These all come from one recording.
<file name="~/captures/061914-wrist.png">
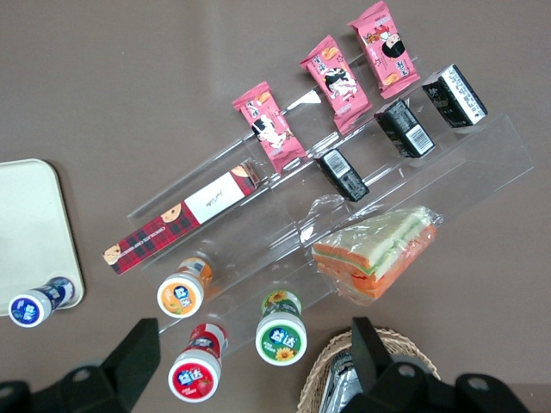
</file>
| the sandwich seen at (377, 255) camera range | 31.5 cm |
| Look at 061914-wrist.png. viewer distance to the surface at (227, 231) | 56.6 cm |
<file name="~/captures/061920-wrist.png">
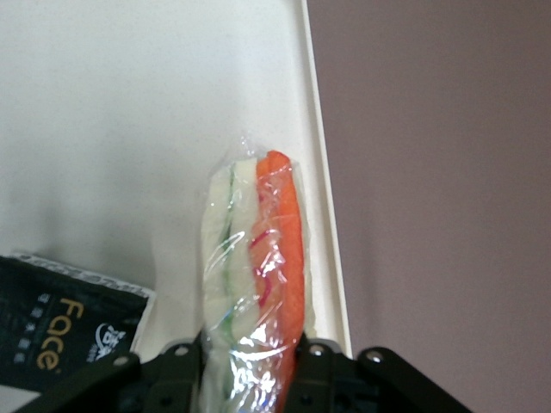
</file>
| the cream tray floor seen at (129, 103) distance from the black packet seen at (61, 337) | 12.7 cm |
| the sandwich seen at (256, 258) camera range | 13.6 cm |
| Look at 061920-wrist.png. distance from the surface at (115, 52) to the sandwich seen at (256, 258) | 15.0 cm |
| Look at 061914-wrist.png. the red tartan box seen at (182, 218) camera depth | 45.3 cm |
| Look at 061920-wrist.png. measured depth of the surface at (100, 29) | 19.0 cm |
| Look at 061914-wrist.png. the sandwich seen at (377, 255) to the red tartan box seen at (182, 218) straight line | 26.5 cm |
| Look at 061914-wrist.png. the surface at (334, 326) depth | 59.5 cm |
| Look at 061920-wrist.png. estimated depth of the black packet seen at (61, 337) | 15.2 cm |
